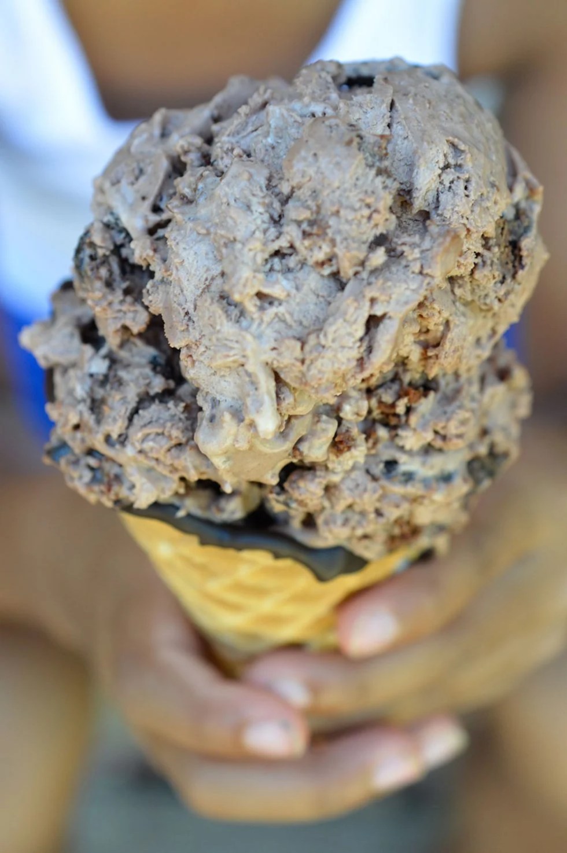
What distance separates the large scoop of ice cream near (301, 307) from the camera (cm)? 21.3 centimetres
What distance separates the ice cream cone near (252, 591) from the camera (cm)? 27.6 centimetres
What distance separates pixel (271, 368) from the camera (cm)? 21.4 centimetres
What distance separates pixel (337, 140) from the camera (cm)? 20.8 centimetres
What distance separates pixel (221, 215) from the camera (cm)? 21.3 centimetres
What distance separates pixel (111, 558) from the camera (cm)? 34.6 centimetres
